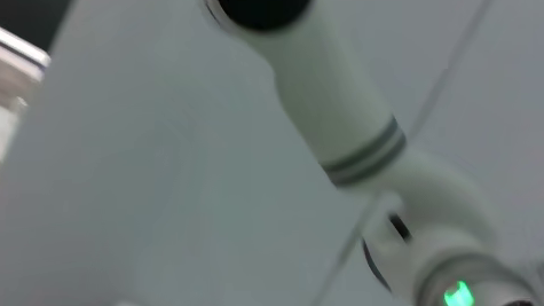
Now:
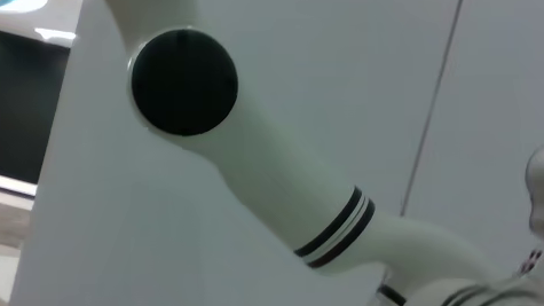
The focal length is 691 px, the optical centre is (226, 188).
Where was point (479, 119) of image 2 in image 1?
[494, 92]
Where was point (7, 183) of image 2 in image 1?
out of view
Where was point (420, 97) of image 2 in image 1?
[446, 58]
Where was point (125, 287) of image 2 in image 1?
[119, 170]
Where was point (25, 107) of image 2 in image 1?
out of view
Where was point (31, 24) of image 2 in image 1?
out of view
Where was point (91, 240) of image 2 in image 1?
[96, 117]
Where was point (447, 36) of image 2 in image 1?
[488, 3]
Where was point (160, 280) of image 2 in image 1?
[154, 172]
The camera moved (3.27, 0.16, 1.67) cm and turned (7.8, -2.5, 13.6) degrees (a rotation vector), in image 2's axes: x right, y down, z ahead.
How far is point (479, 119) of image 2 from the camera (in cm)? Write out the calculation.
In image 1: (494, 92)
Lens distortion: small
Without the rotation = (494, 92) rotated by (-7.8, 2.5, -13.6) degrees = (505, 121)
Disparity in x = 505 − 479 = 26 px
Pixels from centre = 505 − 226 = 279 px
Depth = (focal length × move right − pixels from centre × move ahead) ÷ disparity = (691 × 3.27 − 279 × 1.67) ÷ 26 = (2259.57 − 465.93) ÷ 26 = 1793.64 ÷ 26 = 69.0 cm
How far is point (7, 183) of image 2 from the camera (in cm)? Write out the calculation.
In image 1: out of view, so can't triangulate
Depth by eye ≈ 396.8 cm
